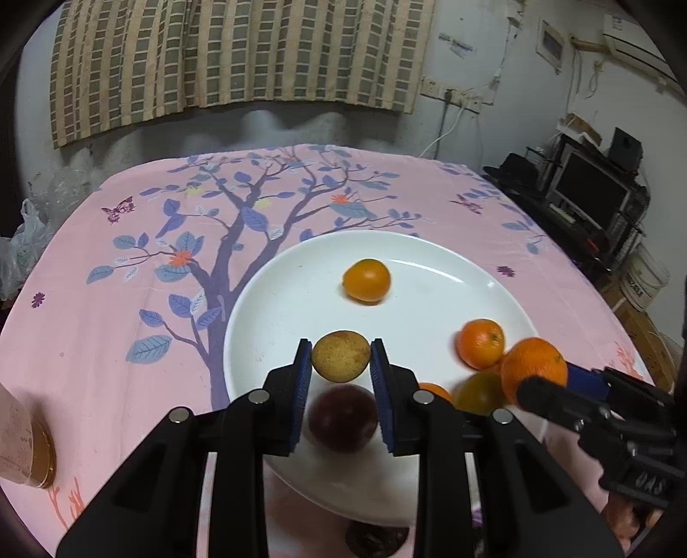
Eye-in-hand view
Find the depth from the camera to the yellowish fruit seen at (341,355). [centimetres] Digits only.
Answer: 12.4
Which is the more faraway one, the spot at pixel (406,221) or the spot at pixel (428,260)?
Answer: spot at pixel (406,221)
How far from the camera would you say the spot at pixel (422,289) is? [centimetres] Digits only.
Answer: 25.2
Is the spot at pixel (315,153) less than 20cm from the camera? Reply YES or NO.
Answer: NO.
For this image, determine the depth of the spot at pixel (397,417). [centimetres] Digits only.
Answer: 7.1
